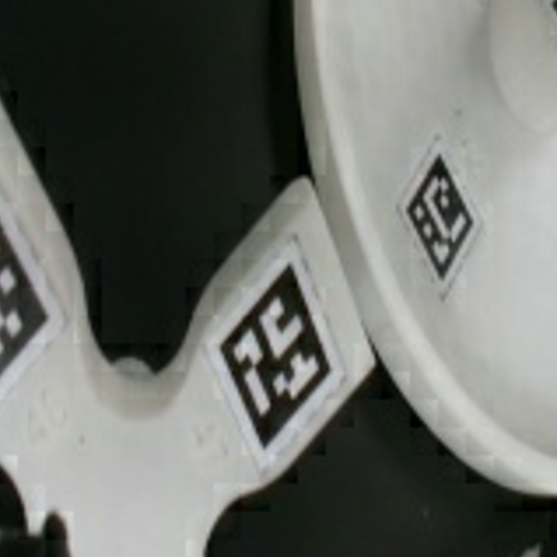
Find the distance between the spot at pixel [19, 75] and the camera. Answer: The depth is 0.17 metres.
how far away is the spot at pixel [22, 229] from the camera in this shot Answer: Looks like 0.11 metres.
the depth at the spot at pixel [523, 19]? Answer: Maybe 0.20 metres.
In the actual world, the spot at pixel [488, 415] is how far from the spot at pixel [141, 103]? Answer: Looks like 0.13 metres.
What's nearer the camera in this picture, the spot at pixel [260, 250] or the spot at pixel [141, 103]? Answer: Looks like the spot at pixel [260, 250].
